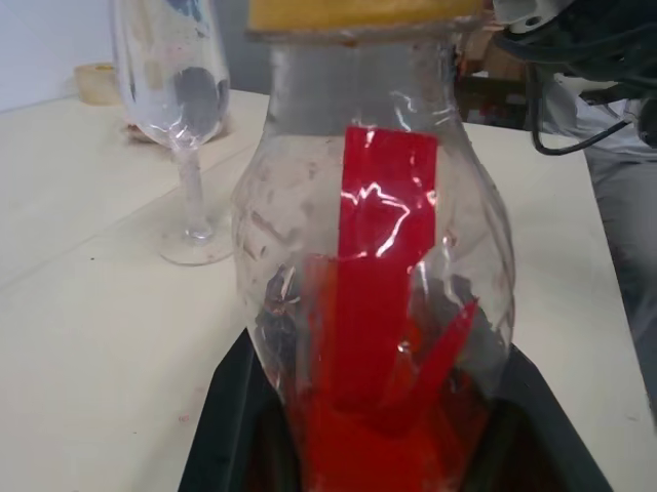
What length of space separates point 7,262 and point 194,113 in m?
0.187

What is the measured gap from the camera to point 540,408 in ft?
0.208

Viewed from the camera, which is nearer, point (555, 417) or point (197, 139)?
point (555, 417)

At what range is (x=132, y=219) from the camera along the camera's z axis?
357mm

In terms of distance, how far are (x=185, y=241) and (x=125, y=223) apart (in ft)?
0.212

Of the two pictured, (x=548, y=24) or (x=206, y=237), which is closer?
(x=548, y=24)

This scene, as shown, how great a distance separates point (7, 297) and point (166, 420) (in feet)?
0.522

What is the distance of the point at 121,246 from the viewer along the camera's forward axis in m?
0.322

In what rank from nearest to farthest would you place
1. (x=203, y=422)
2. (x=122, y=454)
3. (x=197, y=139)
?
(x=203, y=422) < (x=122, y=454) < (x=197, y=139)

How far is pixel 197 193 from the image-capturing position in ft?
1.012

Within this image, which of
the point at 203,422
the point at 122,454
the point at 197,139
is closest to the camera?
the point at 203,422

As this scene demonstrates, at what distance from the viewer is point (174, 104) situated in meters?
0.252

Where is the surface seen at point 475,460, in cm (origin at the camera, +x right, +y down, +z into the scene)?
(2.4, 3.5, 6.7)

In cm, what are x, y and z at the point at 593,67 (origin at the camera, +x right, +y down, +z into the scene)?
(14.4, -10.0, 21.9)

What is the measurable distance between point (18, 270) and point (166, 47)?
0.198 m

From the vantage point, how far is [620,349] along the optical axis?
0.249 m

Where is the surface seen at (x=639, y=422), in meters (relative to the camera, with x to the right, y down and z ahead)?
(0.159, 0.090, 0.207)

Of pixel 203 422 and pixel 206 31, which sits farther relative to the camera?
pixel 206 31

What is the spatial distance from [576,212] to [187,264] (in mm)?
367

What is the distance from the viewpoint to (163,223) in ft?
1.153

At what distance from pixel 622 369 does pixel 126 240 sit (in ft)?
1.175

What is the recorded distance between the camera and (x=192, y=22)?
0.751 ft

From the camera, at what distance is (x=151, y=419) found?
0.667ft
